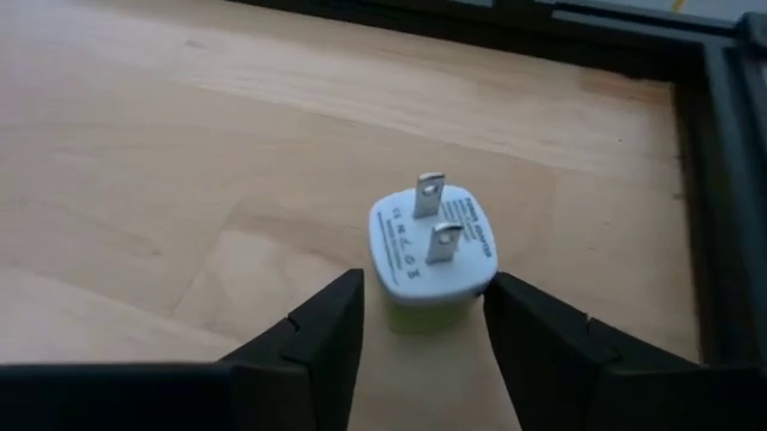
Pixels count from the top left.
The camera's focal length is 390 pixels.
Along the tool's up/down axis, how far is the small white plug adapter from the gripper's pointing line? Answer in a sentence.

To bring the jaws onto the small white plug adapter vertically in the wrist view, the gripper should travel 0.7 in up.

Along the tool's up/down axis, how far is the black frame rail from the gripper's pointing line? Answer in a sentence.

To bring the jaws onto the black frame rail vertically in the wrist view, the gripper should travel 0.9 in up.

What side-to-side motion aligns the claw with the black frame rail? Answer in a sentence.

The left/right gap between the gripper fingers and the black frame rail measures 3.9 in right.

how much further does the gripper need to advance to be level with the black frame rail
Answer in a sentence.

Only counting the approach direction, the black frame rail is forward of the fingertip plane by 1.0 in.

